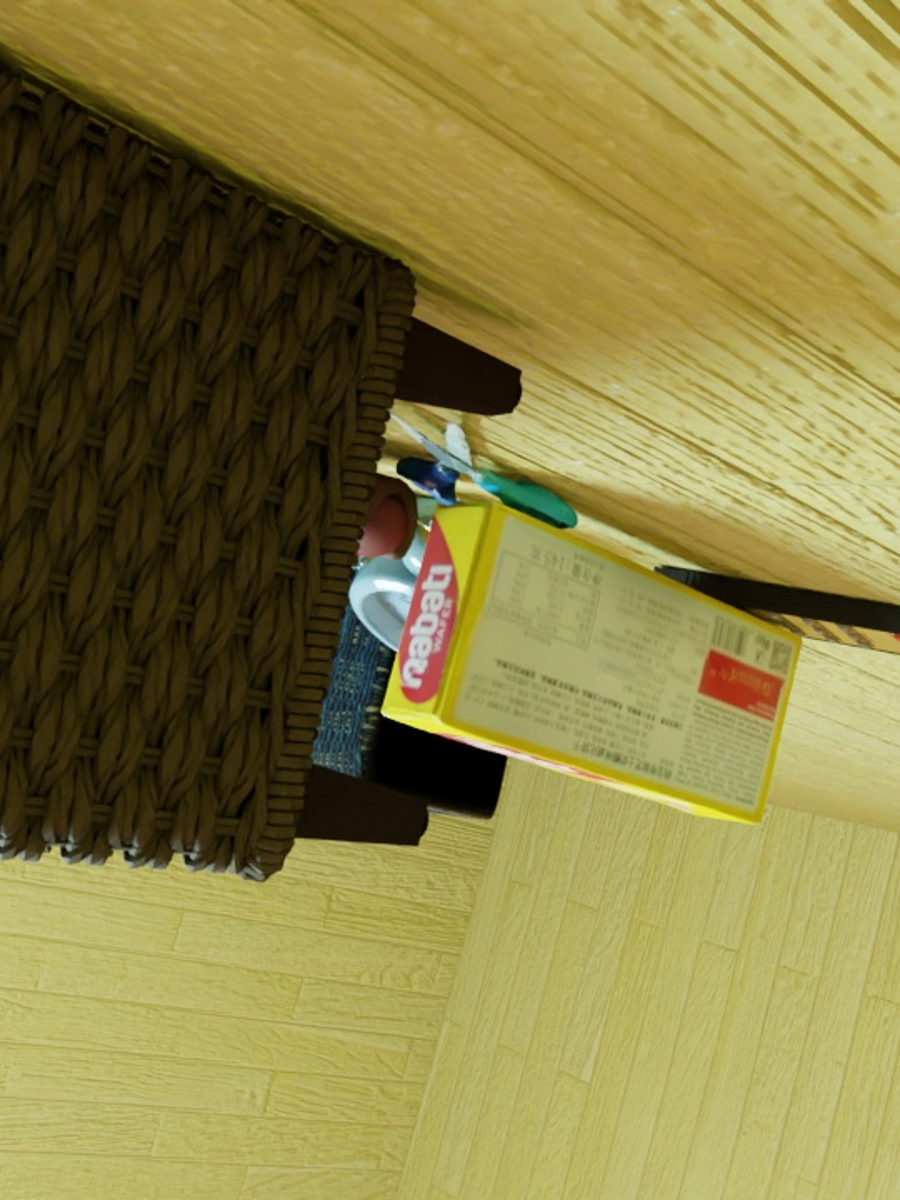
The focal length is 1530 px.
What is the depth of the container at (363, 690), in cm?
86.8
